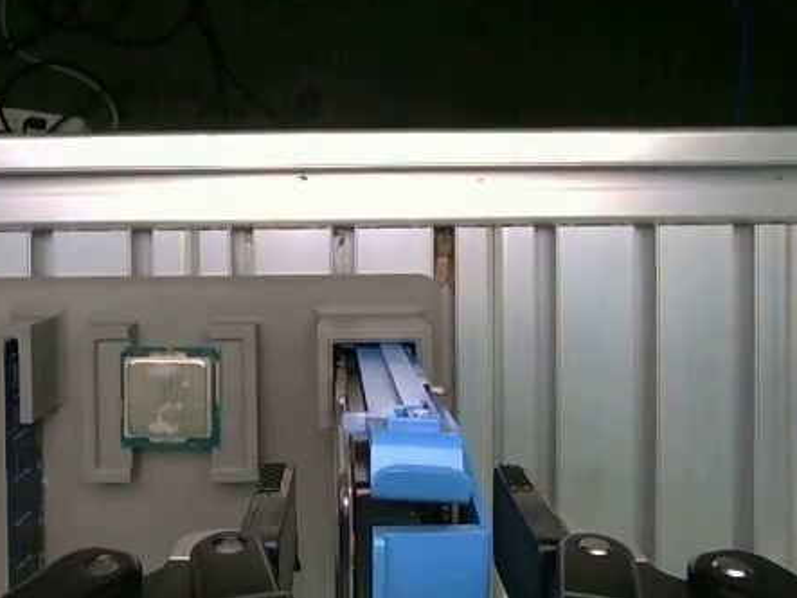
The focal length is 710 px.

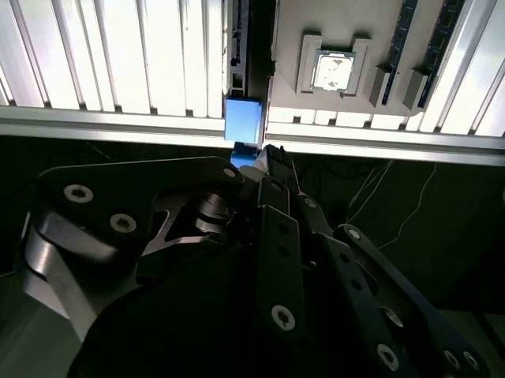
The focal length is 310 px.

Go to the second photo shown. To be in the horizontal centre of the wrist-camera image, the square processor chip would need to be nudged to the left.
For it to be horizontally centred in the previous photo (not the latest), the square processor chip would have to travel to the right.
